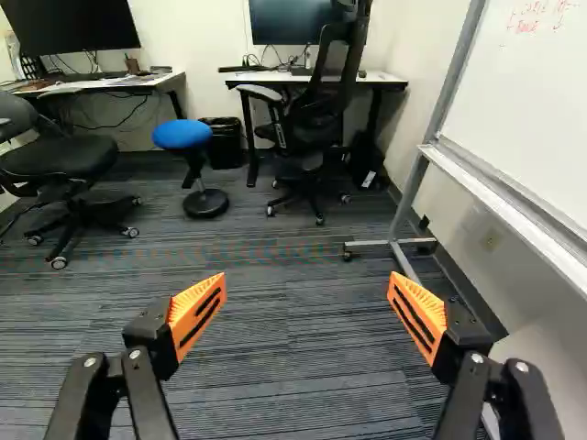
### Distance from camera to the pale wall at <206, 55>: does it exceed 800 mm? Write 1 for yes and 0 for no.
1

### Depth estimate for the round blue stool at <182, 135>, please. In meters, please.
around 1.184 m

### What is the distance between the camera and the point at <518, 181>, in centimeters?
around 54.7 cm

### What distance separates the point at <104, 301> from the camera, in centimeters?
around 107.4 cm

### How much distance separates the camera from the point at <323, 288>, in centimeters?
around 114.3 cm

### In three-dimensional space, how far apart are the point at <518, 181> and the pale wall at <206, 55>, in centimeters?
around 212.1 cm

